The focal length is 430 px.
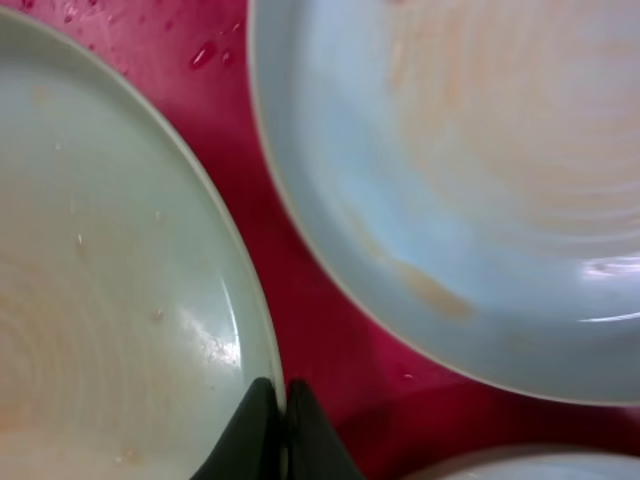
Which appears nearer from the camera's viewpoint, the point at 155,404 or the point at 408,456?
the point at 155,404

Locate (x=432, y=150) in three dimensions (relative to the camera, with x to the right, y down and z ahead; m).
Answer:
(0.033, -0.027, 0.131)

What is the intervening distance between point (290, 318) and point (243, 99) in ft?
0.22

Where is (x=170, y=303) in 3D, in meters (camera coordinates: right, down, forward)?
(-0.042, 0.018, 0.118)

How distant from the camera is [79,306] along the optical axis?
0.391 feet

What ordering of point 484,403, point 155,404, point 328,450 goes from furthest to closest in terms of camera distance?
point 484,403 → point 155,404 → point 328,450

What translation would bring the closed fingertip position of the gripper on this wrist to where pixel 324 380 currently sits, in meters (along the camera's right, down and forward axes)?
(0.010, 0.010, 0.043)

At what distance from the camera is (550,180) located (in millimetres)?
134

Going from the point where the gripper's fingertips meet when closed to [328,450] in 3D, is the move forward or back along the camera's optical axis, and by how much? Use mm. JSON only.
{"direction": "back", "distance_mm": 32}

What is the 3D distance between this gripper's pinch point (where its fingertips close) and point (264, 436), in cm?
2.7

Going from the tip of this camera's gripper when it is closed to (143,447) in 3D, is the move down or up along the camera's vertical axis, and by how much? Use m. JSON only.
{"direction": "down", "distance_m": 0.025}

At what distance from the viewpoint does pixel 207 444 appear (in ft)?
0.38

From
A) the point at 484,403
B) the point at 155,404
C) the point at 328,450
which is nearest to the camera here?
the point at 328,450

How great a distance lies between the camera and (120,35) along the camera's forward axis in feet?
0.40

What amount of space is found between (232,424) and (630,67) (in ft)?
0.47

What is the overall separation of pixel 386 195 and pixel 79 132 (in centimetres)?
8.8

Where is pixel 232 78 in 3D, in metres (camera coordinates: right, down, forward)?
(-0.026, -0.048, 0.126)

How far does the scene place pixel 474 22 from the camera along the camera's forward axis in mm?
128

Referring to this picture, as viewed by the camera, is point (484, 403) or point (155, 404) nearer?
point (155, 404)

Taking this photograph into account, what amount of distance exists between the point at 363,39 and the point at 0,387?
5.87 inches

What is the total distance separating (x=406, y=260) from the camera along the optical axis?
0.13 meters

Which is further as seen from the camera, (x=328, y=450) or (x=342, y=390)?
(x=342, y=390)

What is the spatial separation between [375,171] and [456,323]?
2.08 inches

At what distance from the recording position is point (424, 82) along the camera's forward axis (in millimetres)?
129

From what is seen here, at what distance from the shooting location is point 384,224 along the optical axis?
13.3cm

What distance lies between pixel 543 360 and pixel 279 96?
0.11 meters

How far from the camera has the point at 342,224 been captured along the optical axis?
0.434 ft
